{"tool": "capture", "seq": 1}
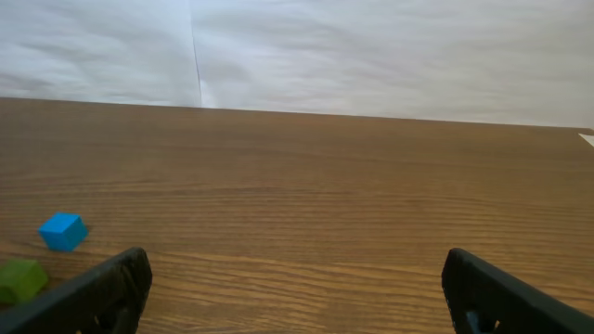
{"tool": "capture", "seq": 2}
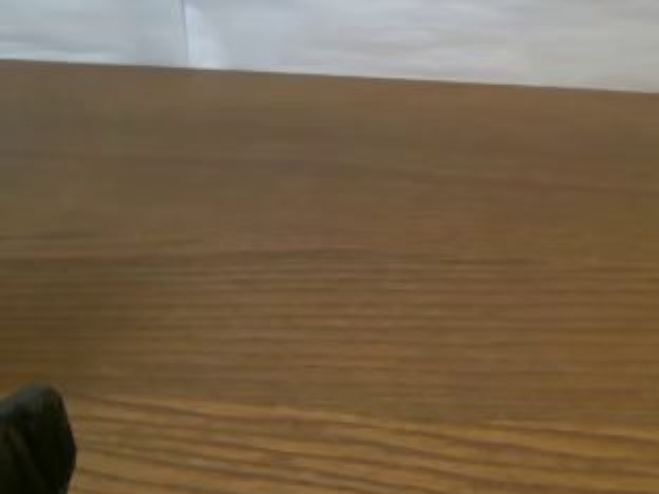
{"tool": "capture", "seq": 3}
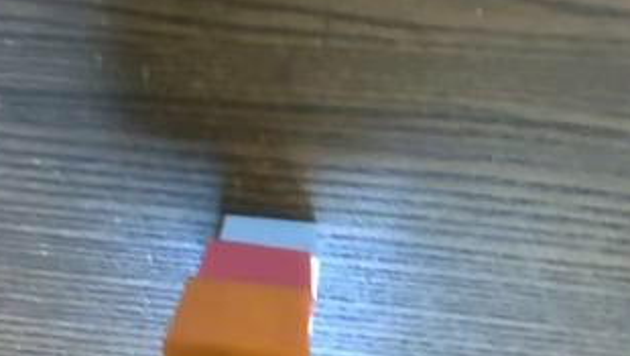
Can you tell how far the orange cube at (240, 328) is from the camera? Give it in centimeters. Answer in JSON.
{"value_cm": 12.0}
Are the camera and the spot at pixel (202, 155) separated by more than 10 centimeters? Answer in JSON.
{"value": true}
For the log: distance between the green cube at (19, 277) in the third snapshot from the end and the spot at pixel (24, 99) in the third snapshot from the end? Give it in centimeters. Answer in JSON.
{"value_cm": 58.3}
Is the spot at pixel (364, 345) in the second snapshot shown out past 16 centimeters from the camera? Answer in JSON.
{"value": true}
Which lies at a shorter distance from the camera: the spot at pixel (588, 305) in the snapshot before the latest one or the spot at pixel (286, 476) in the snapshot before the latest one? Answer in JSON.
{"value": "spot at pixel (286, 476) in the snapshot before the latest one"}
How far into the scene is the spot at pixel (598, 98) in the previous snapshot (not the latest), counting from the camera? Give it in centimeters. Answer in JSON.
{"value_cm": 58.6}
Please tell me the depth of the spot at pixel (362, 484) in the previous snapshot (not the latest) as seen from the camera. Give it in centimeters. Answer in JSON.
{"value_cm": 28.7}
